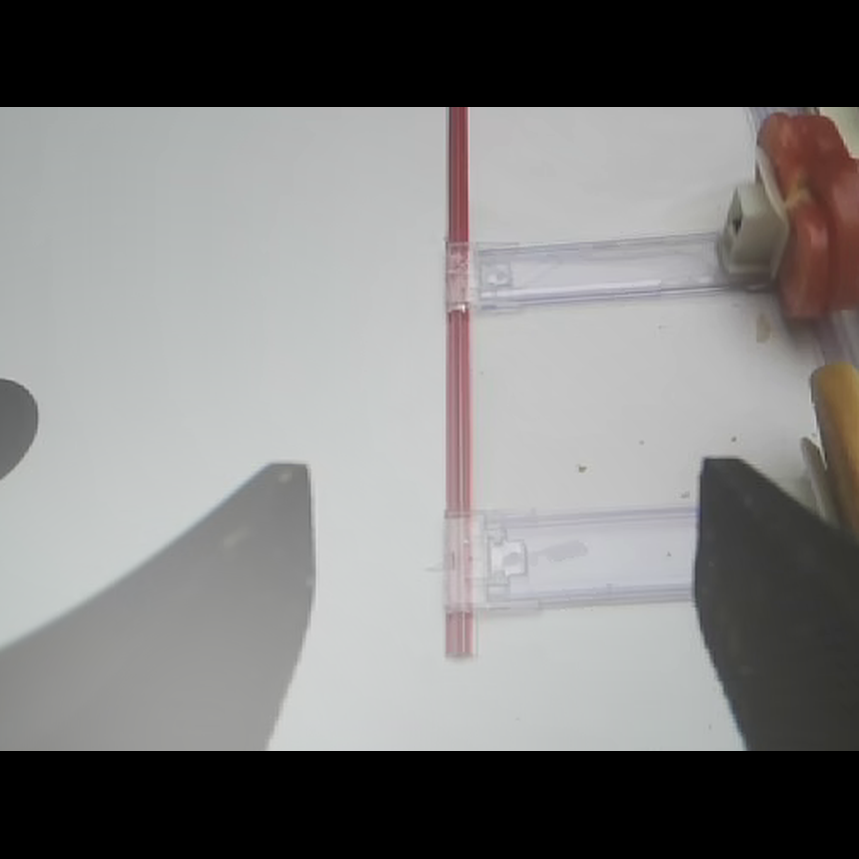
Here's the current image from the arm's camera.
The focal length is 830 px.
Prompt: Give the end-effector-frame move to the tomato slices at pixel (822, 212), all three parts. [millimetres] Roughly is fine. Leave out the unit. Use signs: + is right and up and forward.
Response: +113, +1, +182

